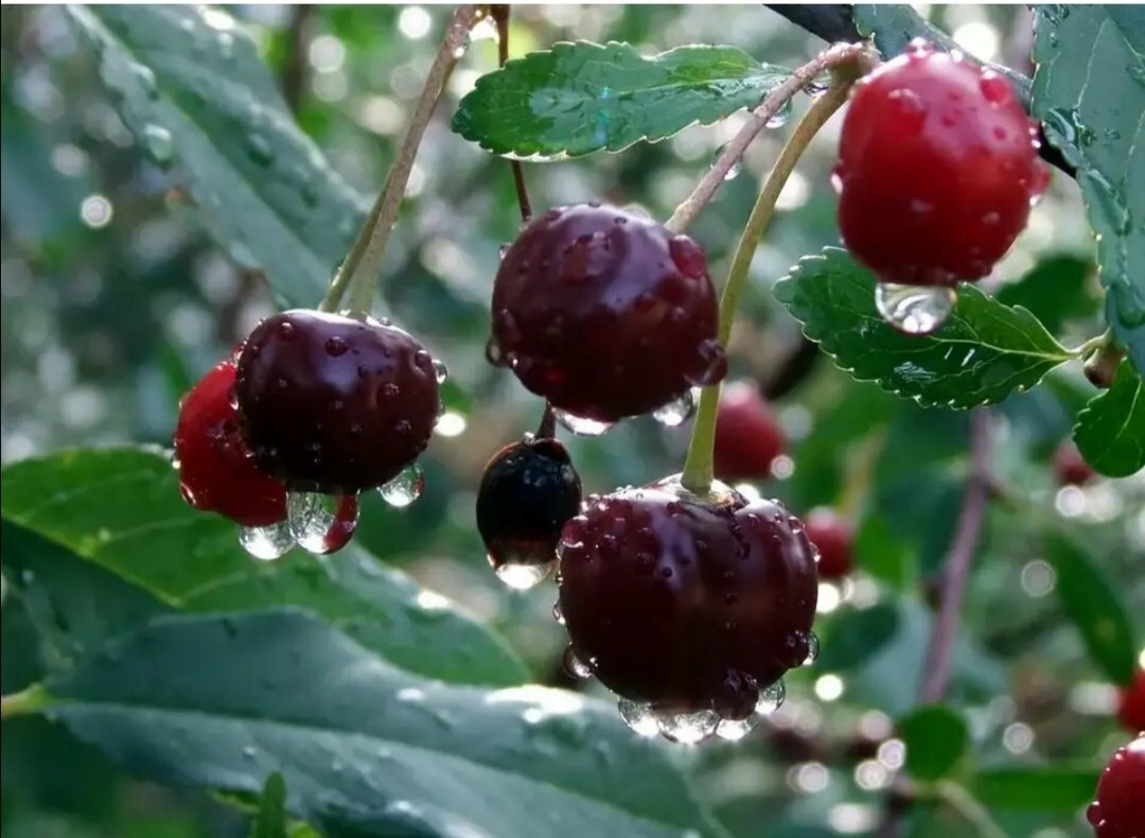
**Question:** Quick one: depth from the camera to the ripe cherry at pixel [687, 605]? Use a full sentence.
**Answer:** Measured from the camera, the ripe cherry at pixel [687, 605] is 177 mm away.

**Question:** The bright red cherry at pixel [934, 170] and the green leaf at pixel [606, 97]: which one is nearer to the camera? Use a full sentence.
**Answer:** For the bright red cherry at pixel [934, 170] versus the green leaf at pixel [606, 97], closer to the camera is the bright red cherry.

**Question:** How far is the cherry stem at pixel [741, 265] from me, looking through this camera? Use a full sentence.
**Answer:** The z-distance from the camera to the cherry stem at pixel [741, 265] is 173 mm.

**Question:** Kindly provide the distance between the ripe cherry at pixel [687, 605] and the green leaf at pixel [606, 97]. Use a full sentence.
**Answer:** distance from the ripe cherry at pixel [687, 605] to the green leaf at pixel [606, 97] is roughly 42 mm

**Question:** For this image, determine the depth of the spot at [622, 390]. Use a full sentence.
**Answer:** The spot at [622, 390] appears at a camera distance of 163 mm.

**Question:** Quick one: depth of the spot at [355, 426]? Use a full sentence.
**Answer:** From the look of it, the spot at [355, 426] is 180 mm from the camera.

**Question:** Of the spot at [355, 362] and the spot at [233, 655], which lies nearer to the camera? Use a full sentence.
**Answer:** For the spot at [355, 362] versus the spot at [233, 655], closer to the camera is the spot at [355, 362].

